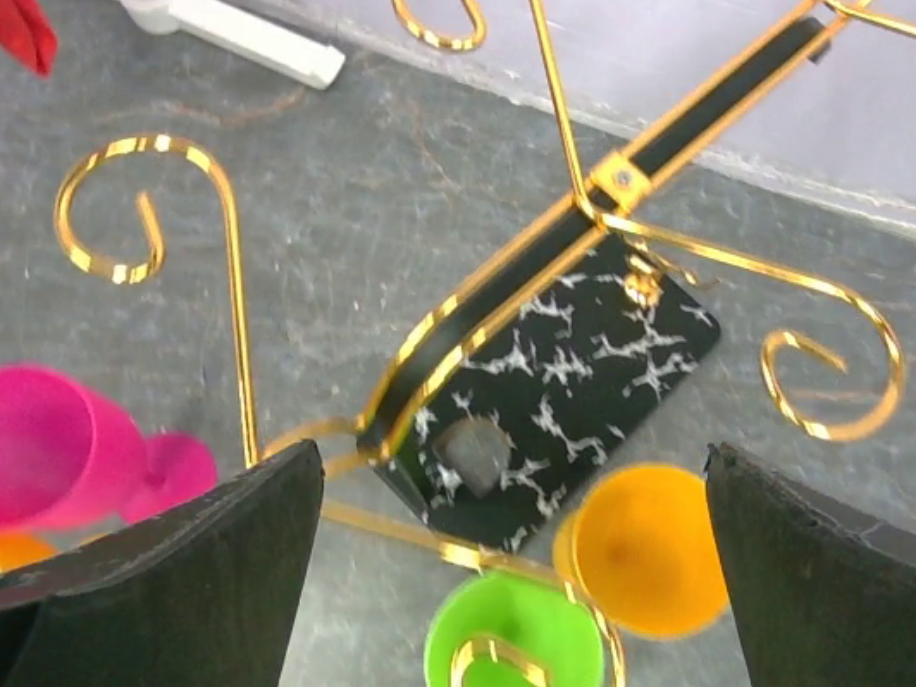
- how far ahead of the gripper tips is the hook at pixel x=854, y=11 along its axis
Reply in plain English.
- The approach-axis offset between the TCP and the hook at pixel x=854, y=11 is 209mm.
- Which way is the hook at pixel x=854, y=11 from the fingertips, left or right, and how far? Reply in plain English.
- Relative to the jaws, the side-to-side position of the hook at pixel x=854, y=11 is 139mm right.
